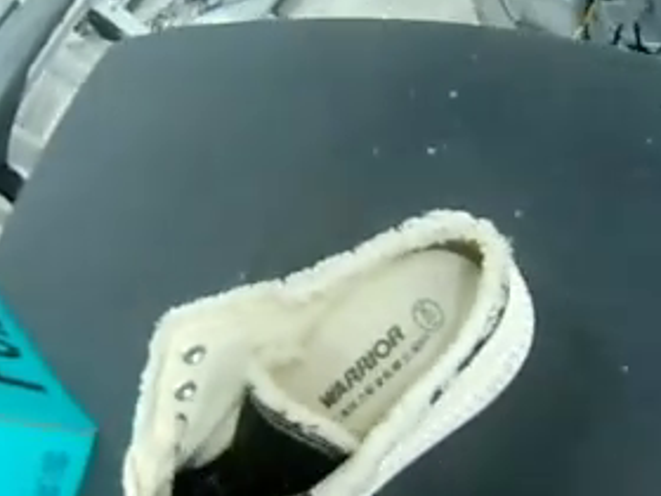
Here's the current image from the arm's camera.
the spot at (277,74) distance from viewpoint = 38 cm.
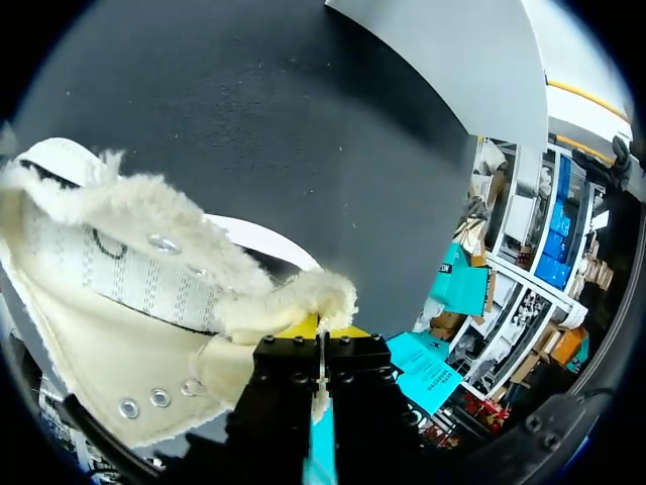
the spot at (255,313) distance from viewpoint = 13 cm.
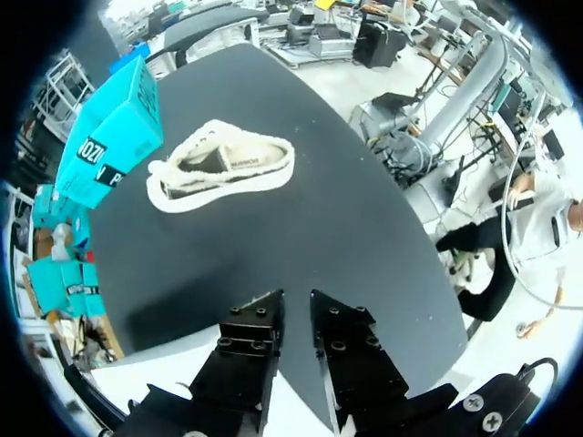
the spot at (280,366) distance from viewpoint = 24 cm.
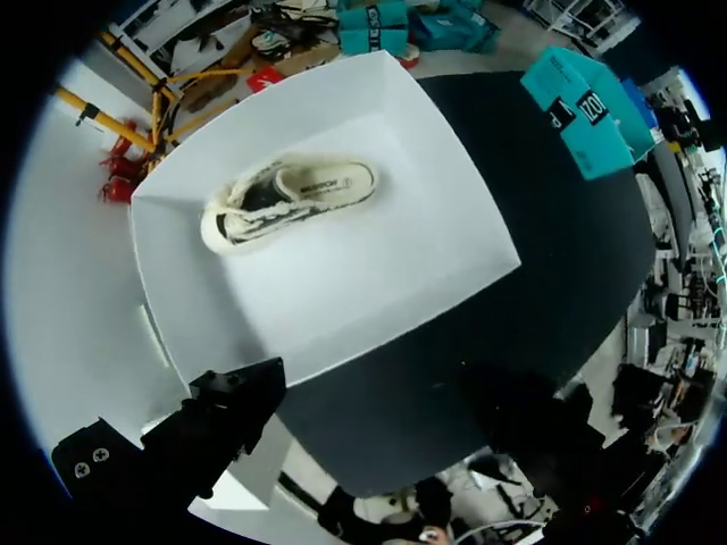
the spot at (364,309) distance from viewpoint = 33 cm.
